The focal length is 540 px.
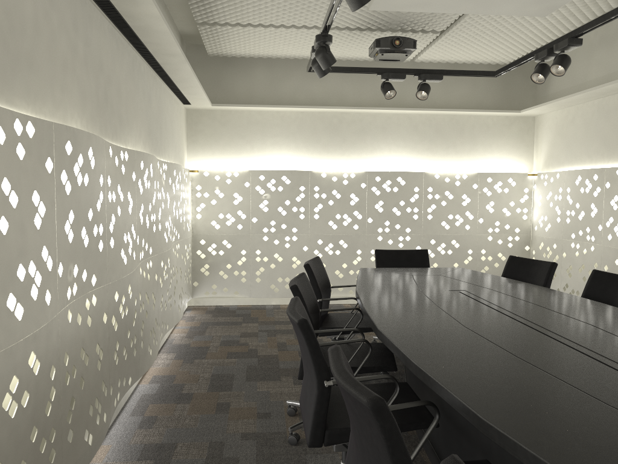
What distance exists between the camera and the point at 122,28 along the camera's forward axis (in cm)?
277

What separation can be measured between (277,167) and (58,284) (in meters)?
3.86

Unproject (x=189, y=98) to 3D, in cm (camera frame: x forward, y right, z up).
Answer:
(480, -107, 120)

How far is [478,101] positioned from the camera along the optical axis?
571cm

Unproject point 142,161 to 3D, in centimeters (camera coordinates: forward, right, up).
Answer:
(311, -97, 41)

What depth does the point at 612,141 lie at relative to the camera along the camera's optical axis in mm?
4508

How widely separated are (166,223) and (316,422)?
2466 mm

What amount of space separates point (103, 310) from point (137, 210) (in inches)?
31.7

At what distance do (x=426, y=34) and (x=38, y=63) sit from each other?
339 cm

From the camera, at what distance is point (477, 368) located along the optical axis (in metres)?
1.60

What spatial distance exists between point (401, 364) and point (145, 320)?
1.74 m

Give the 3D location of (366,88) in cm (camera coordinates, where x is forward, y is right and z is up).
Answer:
(559, 60, 150)

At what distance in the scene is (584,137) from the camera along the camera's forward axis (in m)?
4.90

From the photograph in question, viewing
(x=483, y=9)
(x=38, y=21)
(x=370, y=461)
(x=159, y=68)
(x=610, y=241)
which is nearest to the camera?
(x=370, y=461)

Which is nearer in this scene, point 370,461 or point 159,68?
point 370,461

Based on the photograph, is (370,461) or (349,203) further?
(349,203)

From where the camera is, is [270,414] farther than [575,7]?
No

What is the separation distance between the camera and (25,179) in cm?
161

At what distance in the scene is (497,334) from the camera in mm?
1999

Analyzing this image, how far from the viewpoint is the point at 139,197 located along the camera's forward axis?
3062 millimetres

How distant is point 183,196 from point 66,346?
3.03 metres

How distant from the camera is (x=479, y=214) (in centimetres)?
565

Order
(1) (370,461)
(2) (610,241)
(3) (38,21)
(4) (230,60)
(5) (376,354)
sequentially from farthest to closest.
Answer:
(4) (230,60), (2) (610,241), (5) (376,354), (3) (38,21), (1) (370,461)
